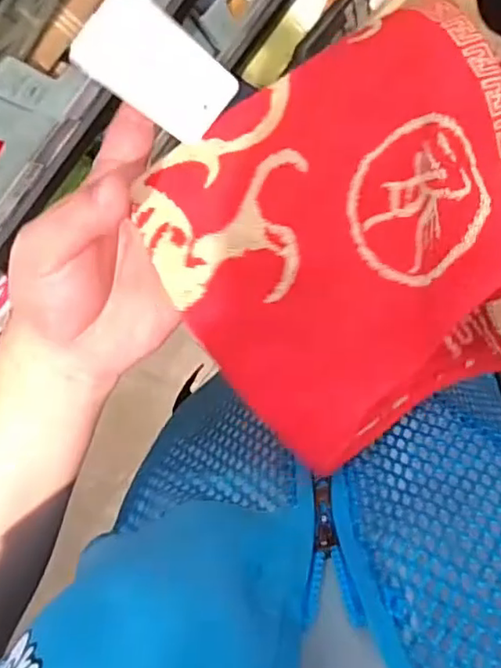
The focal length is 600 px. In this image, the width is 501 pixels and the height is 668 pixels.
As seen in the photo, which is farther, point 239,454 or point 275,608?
point 239,454

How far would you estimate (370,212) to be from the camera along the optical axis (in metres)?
0.27

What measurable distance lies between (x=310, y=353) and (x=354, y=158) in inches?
3.71

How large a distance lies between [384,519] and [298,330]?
9.4 cm

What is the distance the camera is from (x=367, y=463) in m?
0.31

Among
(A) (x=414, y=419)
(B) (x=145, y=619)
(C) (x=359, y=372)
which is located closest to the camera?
(B) (x=145, y=619)

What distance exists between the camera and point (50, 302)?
0.30 meters

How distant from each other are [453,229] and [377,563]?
0.475 ft

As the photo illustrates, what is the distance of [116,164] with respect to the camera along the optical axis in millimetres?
313

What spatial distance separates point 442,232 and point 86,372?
0.20 m

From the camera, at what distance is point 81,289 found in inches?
11.70

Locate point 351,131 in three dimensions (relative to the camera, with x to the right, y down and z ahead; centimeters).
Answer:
(4.9, -9.6, 27.2)

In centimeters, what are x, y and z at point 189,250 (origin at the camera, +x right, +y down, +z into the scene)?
(-2.7, -4.1, 28.5)

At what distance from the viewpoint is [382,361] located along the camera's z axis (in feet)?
0.91

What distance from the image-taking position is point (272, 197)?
278 millimetres

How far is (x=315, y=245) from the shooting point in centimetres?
27.9

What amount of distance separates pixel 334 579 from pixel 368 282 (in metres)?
0.13

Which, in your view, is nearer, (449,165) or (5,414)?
(449,165)

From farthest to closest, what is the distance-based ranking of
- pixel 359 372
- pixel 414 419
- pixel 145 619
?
pixel 414 419 > pixel 359 372 > pixel 145 619

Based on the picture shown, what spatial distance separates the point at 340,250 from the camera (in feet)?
0.91

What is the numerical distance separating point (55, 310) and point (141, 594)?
0.14 m

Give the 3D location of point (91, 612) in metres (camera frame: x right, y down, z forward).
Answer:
(-0.057, 0.102, 0.238)

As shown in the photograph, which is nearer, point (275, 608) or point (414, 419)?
point (275, 608)
